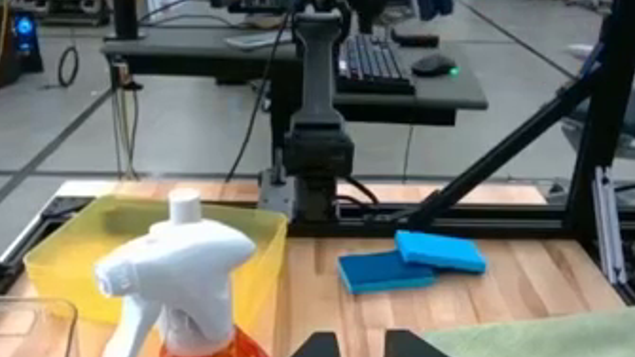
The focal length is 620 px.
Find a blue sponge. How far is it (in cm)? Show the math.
Location: (427, 249)
Edge pixels: (398, 245), (483, 258)
Span in pixels = √((483 − 398)² + (258 − 245)²) = 86 px
Real span ≈ 10.5 cm
Distance = focal length × real span ÷ span in pixels = 620 × 10.5 ÷ 86 = 75.7 cm
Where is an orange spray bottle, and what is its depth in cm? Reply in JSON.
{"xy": [171, 268], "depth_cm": 27.9}
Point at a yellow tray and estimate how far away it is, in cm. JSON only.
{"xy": [116, 219], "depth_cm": 81.1}
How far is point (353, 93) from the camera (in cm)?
123.5
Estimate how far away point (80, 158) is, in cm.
337.6
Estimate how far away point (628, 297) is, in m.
0.72
